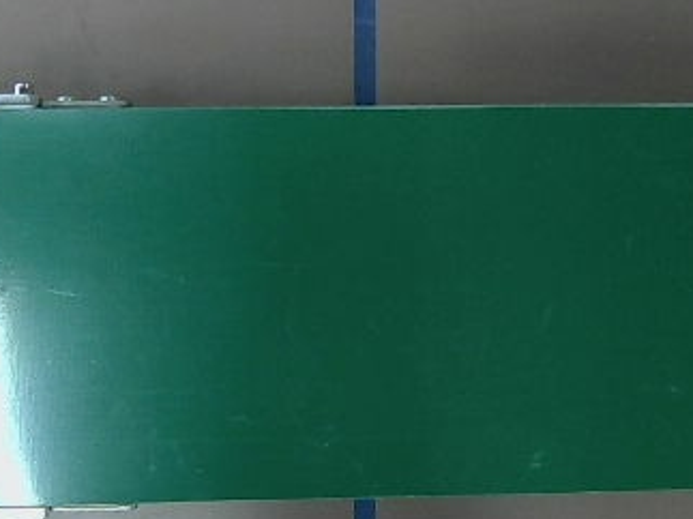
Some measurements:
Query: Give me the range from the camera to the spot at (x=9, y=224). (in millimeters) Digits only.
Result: 362
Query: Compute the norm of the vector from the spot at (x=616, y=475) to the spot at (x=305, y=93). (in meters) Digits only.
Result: 0.206
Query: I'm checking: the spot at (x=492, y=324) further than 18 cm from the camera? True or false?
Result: true
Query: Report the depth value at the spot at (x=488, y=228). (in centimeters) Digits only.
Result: 39.2
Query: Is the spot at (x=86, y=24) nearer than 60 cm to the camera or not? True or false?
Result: true
